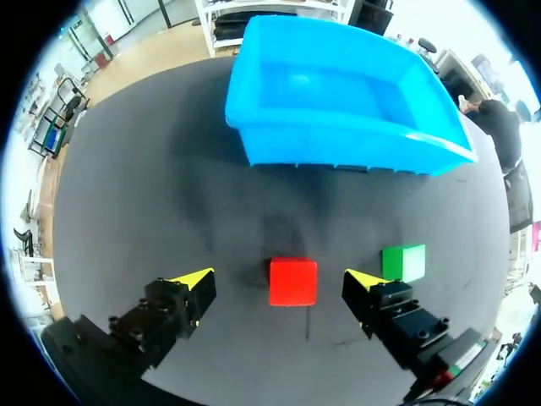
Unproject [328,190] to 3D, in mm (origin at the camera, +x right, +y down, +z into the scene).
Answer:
(42, -14, 144)

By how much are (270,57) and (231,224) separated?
7.71 inches

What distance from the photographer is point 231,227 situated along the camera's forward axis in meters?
0.137

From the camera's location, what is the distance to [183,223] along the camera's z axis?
0.136 m

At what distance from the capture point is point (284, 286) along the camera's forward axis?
10.2cm

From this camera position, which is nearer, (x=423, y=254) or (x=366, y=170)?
(x=423, y=254)

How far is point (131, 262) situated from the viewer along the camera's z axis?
0.123 metres

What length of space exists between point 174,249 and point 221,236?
0.151 ft

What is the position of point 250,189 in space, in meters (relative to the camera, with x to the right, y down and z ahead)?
(-0.023, -0.015, 0.143)

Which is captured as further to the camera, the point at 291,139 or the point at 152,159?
the point at 152,159

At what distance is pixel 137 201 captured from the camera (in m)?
0.135

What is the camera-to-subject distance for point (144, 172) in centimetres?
14.2

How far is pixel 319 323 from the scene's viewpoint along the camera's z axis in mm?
122

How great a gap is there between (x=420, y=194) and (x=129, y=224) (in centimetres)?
30.4

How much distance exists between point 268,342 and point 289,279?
7.2 centimetres

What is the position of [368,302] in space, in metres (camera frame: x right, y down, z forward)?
(0.039, 0.041, 0.061)

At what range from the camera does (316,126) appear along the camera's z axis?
83 mm

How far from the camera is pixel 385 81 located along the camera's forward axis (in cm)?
17.5

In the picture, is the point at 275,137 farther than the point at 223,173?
No

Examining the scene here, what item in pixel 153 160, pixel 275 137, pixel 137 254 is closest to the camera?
pixel 275 137

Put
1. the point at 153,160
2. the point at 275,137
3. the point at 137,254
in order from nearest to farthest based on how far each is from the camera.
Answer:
the point at 275,137
the point at 137,254
the point at 153,160

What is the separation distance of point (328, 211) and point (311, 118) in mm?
81

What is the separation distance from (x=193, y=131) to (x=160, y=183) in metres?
0.061
